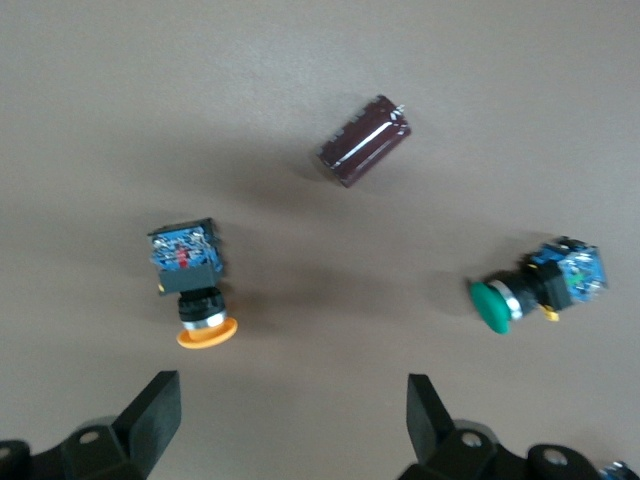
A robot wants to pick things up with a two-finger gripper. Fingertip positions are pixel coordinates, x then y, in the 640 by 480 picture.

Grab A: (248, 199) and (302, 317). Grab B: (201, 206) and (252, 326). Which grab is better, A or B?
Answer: B

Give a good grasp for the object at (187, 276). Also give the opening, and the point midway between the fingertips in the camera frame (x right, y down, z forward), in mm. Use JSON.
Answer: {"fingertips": [[153, 285], [240, 268]], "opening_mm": 60, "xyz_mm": [-84, 23, 258]}

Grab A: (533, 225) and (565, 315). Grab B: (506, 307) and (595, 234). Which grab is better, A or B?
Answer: A

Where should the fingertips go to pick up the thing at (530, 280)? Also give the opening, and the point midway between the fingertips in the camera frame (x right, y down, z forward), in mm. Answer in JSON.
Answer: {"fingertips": [[517, 246], [542, 321]], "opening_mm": 63, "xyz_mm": [146, 31, 270]}

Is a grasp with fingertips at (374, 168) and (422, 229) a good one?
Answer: No

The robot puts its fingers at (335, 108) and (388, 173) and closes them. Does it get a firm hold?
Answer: Yes

